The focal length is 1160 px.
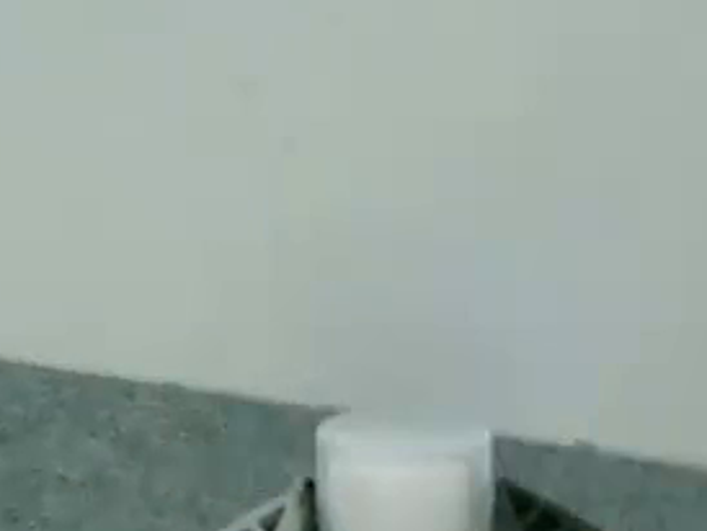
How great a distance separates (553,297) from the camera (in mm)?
536

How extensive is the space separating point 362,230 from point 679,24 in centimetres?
15.9

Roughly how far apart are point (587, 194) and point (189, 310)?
185 mm

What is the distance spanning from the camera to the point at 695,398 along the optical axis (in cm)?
57.1

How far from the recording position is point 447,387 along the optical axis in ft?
1.843

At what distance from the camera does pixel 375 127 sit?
0.488 meters

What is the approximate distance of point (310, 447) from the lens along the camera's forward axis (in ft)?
1.765

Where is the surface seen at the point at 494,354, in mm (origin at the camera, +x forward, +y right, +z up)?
(552, 67, -43)

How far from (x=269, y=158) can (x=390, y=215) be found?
58 millimetres

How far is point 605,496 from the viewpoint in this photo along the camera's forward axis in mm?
558

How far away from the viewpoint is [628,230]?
0.517 meters

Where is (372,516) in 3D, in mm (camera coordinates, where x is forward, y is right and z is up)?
(126, 2, -28)

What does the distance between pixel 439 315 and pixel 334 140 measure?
10.1 centimetres

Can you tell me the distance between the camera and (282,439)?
0.540 m

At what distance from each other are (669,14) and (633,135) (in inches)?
2.12

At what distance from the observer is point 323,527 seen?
0.129m

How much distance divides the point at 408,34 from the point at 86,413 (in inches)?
8.59

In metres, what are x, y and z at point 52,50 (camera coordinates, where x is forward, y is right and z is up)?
(0.470, -0.115, 0.082)
